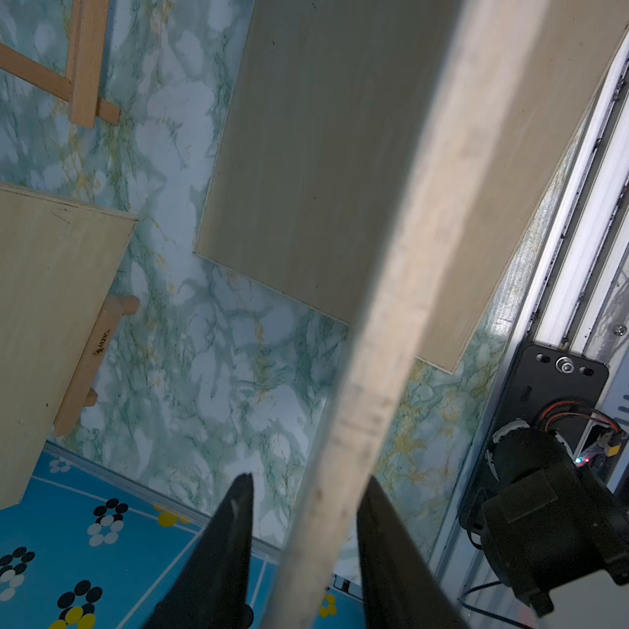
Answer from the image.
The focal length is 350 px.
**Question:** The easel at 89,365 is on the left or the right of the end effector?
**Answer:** The answer is left.

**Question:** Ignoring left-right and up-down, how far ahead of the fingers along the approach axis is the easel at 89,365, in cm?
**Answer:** Something like 29.7 cm.

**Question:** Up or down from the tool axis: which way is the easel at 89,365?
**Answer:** It's down in the gripper's frame.

